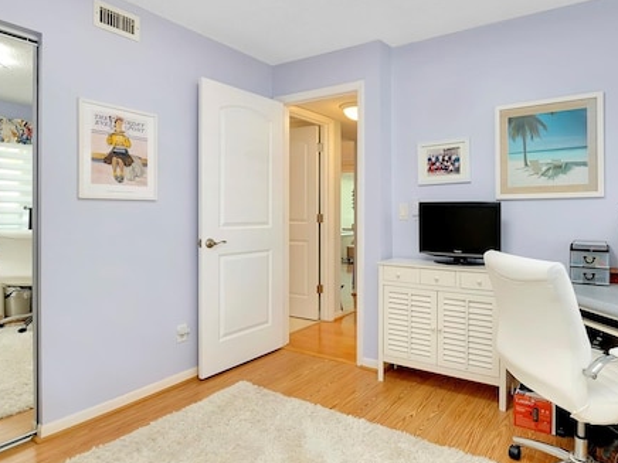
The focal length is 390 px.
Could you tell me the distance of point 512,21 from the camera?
245 centimetres

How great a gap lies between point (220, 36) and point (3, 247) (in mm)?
1939

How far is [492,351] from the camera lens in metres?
2.36

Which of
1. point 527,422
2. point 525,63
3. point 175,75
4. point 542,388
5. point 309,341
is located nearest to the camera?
point 542,388

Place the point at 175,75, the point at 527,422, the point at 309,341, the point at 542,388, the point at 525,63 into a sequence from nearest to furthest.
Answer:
the point at 542,388 → the point at 527,422 → the point at 525,63 → the point at 175,75 → the point at 309,341

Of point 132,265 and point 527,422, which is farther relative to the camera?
point 132,265

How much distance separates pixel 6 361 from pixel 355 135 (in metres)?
4.63

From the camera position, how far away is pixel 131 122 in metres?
2.64

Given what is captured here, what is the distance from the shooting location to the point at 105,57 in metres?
2.50

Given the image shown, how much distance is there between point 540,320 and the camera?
1.40m

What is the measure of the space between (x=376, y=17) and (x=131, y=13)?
1564 millimetres

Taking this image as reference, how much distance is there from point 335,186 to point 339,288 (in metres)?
1.16

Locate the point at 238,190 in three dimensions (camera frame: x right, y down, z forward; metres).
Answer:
(-0.52, -0.33, 3.17)

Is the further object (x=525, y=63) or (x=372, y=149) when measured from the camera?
(x=372, y=149)

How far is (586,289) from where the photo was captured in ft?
6.41

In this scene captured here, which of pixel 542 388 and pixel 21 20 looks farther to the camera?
pixel 21 20

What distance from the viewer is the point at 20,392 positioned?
7.70ft

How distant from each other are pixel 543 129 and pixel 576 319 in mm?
1548

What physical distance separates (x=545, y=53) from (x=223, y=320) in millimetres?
2957

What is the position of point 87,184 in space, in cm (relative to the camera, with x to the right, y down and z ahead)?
(-124, -28, 245)

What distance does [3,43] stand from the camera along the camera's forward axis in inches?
85.4

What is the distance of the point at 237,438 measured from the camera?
2.20 metres

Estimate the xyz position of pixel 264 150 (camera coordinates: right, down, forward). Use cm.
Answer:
(-35, -68, 333)
